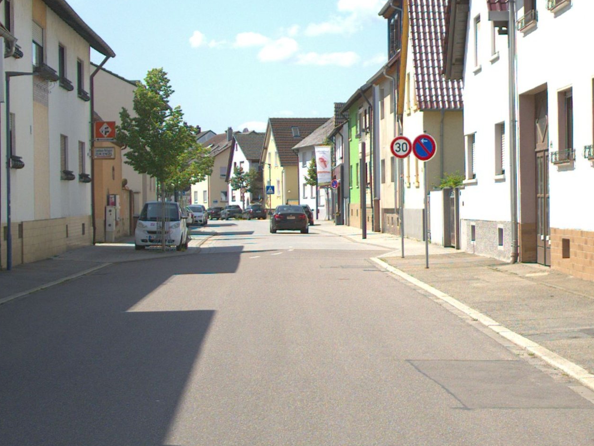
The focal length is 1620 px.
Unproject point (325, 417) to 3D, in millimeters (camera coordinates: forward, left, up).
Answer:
(11483, -203, -1372)

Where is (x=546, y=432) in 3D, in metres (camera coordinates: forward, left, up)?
(10.79, -1.68, -1.40)

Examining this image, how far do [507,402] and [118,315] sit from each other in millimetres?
10660

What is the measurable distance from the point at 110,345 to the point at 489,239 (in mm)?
26186

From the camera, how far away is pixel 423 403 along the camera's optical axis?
12326 mm

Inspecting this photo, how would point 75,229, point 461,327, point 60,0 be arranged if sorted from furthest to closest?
point 75,229 → point 60,0 → point 461,327

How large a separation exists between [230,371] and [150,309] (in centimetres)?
866

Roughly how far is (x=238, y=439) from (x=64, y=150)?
3589 centimetres

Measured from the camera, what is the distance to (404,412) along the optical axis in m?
11.7

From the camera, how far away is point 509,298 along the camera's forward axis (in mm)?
24265

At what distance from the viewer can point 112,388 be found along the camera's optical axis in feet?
43.7

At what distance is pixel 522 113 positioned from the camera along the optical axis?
119 feet

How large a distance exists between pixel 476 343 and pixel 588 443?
6.85 meters

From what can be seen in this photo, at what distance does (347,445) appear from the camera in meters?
10.1

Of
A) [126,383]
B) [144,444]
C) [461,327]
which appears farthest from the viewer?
[461,327]

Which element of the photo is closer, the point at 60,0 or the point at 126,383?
the point at 126,383

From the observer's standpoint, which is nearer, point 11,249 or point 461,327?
point 461,327

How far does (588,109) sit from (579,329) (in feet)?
35.1

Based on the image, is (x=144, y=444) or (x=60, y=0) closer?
(x=144, y=444)

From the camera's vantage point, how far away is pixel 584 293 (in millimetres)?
24500

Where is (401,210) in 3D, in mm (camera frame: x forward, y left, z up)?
(74116, -4811, 550)

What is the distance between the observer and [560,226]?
3343cm

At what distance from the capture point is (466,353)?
53.4ft
